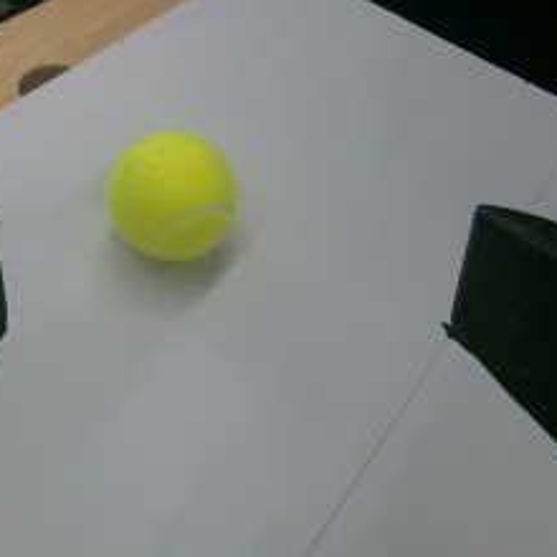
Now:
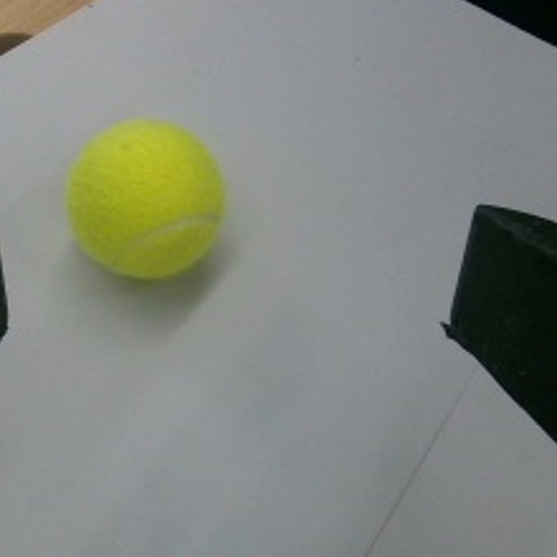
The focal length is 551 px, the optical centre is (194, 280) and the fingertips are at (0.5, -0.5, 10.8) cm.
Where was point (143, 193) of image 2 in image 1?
[172, 187]
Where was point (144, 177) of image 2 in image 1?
[174, 174]
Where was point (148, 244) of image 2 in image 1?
[175, 228]
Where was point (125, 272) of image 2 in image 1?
[155, 254]
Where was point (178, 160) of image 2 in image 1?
[201, 162]
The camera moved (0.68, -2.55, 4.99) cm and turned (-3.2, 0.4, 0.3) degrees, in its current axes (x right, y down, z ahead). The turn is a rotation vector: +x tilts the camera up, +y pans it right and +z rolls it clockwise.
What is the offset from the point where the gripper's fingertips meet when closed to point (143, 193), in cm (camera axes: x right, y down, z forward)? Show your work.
In image 1: (172, 187)
Lens distortion: small
Without the rotation = (172, 187) rotated by (3.2, -0.4, -0.3) degrees = (167, 155)
Disparity in y = 155 - 193 = -38 px
Pixels from centre = 155 - 280 = -125 px
Depth = (focal length · move down - pixels from centre · move ahead) / disparity = (551 · (-2.55) - (-125) · 4.99) / (-38) = (-1405.05 - (-623.75)) / (-38) = -781.3 / (-38) = 20.6 cm
Right of the camera = (x - centre x) · depth / focal length = (143 - 194) · 20.6 / 551 = -1.9 cm
Down from the camera = (y - centre y) · depth / focal length = (193 - 280) · 20.6 / 551 = -3.3 cm
Offset = (right, down, depth) - fingertips = (-1.9, -3.3, 20.6) - (0.5, -0.5, 10.8) = (-2.4, -2.8, 9.8) cm
Between the fingers? no
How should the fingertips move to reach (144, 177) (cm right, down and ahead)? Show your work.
In image 1: (174, 174)
Lens distortion: small
Without the rotation = (174, 174) rotated by (3.2, -0.4, -0.3) degrees = (169, 142)
Disparity in y = 142 - 177 = -35 px
Pixels from centre = 142 - 280 = -138 px
Depth = (focal length · move down - pixels from centre · move ahead) / disparity = (551 · (-2.55) - (-138) · 4.99) / (-35) = (-1405.05 - (-688.62)) / (-35) = -716.43 / (-35) = 20.5 cm
Right of the camera = (x - centre x) · depth / focal length = (144 - 194) · 20.5 / 551 = -1.9 cm
Down from the camera = (y - centre y) · depth / focal length = (177 - 280) · 20.5 / 551 = -3.8 cm
Offset = (right, down, depth) - fingertips = (-1.9, -3.8, 20.5) - (0.5, -0.5, 10.8) = (-2.4, -3.3, 9.7) cm
Between the fingers? no
